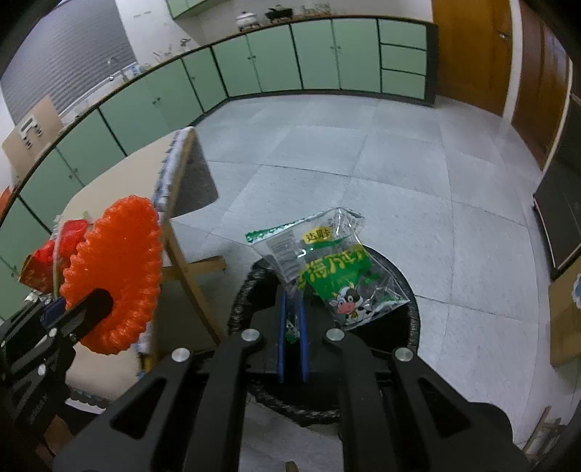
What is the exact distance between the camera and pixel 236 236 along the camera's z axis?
2.897 feet

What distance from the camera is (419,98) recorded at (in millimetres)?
1321

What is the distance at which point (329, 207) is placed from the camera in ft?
2.897

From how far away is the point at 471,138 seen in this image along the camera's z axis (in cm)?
103.3

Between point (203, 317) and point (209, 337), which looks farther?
point (209, 337)

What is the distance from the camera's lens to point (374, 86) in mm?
1428

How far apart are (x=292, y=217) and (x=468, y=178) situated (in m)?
0.916

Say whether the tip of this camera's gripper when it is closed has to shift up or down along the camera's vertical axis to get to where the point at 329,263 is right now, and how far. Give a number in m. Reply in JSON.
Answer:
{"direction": "up", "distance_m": 0.026}

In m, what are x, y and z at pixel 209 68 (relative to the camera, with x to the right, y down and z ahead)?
(-0.852, -1.744, 1.680)

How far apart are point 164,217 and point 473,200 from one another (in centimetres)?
112.2

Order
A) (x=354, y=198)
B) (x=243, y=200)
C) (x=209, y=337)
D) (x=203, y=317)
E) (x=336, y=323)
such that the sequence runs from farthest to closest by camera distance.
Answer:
(x=243, y=200), (x=354, y=198), (x=209, y=337), (x=203, y=317), (x=336, y=323)

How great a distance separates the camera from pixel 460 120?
118.4 cm

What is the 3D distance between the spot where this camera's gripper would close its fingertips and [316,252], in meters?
0.045

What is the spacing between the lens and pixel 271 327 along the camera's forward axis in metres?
0.081

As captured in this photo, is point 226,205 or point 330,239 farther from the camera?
point 226,205

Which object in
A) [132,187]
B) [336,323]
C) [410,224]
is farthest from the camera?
[410,224]

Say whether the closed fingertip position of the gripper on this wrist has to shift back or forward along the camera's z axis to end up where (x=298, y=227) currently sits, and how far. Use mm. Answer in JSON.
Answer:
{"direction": "back", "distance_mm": 26}

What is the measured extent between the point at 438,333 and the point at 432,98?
1729mm

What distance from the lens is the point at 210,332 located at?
522 millimetres

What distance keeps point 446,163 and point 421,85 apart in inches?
34.81

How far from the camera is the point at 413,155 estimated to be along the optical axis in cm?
99.4

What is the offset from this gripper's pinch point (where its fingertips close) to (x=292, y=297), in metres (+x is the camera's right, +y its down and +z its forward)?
(-0.001, -0.010, -0.033)

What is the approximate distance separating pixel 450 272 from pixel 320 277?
0.748m

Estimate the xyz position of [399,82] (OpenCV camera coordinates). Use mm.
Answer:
(855, -1231, 1298)

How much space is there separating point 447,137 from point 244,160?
1.290 metres

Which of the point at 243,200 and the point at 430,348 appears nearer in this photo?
the point at 430,348

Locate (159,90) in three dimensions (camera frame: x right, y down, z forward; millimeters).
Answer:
(-1128, -1240, 1324)
